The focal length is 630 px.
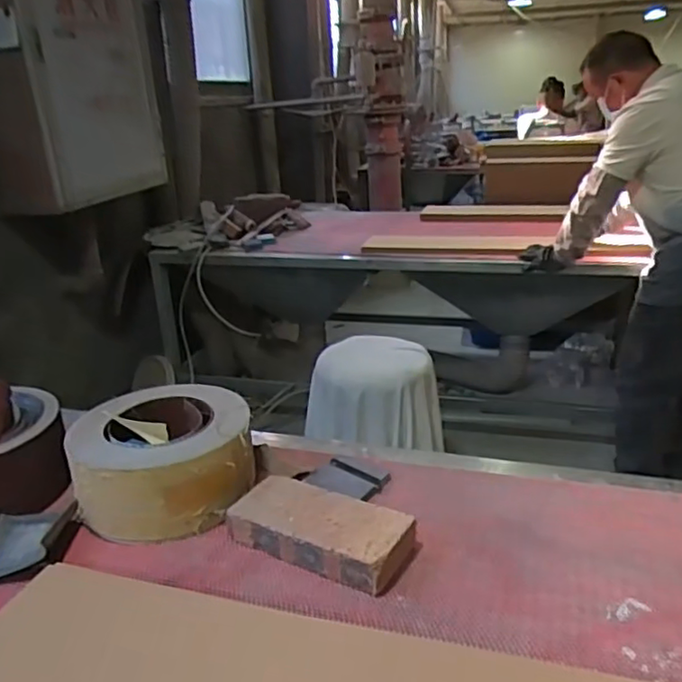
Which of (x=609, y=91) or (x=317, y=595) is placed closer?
(x=317, y=595)

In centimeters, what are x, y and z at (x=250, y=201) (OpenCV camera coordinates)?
(-39.2, -60.8, 274.8)

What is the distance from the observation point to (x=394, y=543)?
743 millimetres

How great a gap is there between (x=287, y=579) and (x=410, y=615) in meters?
0.15

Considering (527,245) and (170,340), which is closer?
(527,245)

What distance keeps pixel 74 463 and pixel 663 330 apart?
1698mm

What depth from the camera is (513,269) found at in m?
2.15

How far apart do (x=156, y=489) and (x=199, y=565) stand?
0.11 meters

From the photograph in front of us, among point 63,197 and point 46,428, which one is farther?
point 63,197

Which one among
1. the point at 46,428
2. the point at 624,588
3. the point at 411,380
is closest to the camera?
the point at 624,588

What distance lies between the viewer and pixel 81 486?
2.796 feet

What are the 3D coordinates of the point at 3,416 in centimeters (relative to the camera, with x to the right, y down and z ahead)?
(-50.8, 11.4, 95.0)

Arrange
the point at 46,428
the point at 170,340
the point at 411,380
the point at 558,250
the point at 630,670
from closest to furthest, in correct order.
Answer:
the point at 630,670, the point at 46,428, the point at 411,380, the point at 558,250, the point at 170,340

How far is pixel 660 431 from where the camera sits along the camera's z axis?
2028mm

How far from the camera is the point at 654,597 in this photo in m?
0.70

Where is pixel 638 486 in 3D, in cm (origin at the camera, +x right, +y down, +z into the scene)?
(42.2, 20.7, 89.4)

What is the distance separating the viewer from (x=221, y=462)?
2.720 ft

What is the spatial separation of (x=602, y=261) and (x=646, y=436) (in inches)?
23.19

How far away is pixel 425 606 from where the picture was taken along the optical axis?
2.317ft

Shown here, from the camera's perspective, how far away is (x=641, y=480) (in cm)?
91.1

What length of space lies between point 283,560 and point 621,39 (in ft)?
5.63

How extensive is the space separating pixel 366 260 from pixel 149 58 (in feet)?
3.85

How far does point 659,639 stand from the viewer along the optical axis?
0.65m
